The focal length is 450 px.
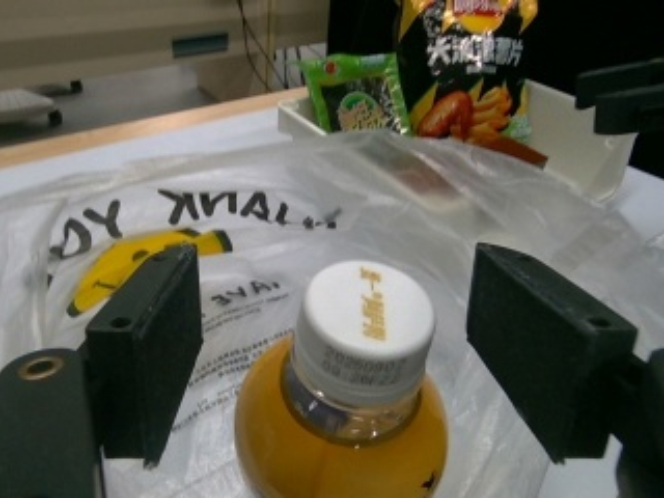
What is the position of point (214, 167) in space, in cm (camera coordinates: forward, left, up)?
(25.9, 6.9, 4.8)

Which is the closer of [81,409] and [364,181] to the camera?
[81,409]

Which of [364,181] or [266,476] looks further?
[364,181]

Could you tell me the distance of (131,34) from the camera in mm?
1323

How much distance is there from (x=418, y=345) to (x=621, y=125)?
0.252 meters

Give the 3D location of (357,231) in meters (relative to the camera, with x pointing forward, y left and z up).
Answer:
(0.276, -0.015, 0.011)

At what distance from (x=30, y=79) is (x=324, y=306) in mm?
1514

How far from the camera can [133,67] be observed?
4.554ft

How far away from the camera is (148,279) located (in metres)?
0.080

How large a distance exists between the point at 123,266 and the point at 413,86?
1.047 ft

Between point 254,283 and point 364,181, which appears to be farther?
point 254,283

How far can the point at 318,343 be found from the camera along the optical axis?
0.085 metres

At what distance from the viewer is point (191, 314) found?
89 millimetres

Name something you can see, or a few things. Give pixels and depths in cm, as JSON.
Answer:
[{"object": "white-capped orange juice bottle", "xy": [347, 413], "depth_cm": 10.7}]

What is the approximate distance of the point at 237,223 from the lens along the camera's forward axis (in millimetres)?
287

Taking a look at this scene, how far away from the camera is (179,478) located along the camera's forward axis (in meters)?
0.216

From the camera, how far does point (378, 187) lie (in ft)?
0.835

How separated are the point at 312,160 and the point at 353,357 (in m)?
0.189
